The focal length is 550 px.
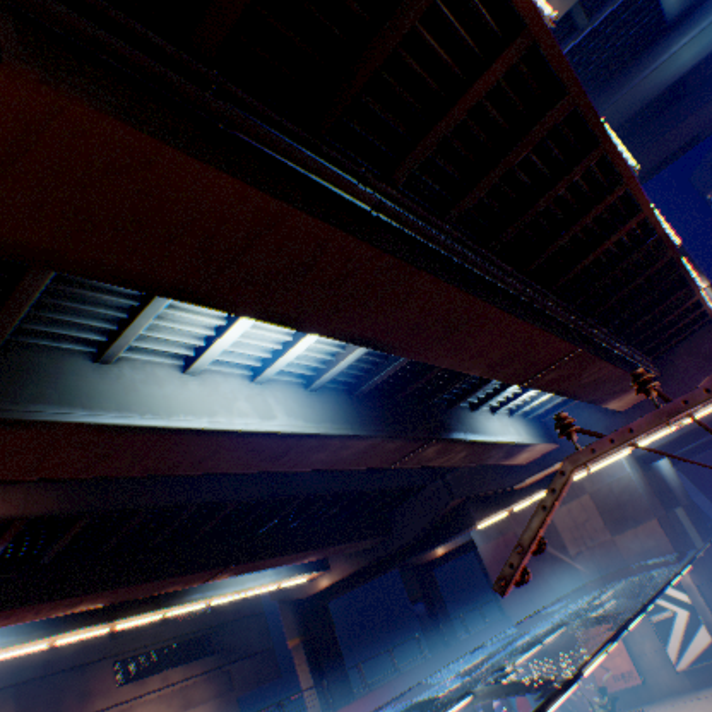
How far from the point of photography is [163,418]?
419 inches

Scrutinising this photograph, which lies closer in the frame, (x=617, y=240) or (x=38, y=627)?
(x=617, y=240)

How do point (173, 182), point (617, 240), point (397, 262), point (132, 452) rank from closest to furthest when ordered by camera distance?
point (173, 182) → point (397, 262) → point (132, 452) → point (617, 240)

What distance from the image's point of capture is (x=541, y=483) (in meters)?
27.6

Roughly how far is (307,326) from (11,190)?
4533 millimetres

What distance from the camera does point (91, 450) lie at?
10.4 m

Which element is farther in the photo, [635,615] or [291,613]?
[291,613]

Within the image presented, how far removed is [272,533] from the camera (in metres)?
25.5

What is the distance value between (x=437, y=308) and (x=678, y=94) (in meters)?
35.2

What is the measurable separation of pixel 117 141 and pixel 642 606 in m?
20.4

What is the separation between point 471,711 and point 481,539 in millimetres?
11877

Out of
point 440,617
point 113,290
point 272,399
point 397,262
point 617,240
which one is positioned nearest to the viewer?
point 397,262

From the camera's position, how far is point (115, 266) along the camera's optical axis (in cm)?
674

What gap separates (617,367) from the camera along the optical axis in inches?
706

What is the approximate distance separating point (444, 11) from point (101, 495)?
52.6 ft

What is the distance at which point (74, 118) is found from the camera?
5114mm

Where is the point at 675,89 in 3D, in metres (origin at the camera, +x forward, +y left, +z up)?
(34.15, -20.76, 17.18)

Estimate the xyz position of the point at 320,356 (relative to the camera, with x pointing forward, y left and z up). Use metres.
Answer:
(13.44, 0.78, -0.05)

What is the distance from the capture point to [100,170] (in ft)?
18.4

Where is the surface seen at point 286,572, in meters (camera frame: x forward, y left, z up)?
(31.62, 3.83, -12.51)

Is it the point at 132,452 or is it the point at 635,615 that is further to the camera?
the point at 635,615

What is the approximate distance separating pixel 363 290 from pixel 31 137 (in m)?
4.81

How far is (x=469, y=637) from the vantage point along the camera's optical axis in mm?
32107
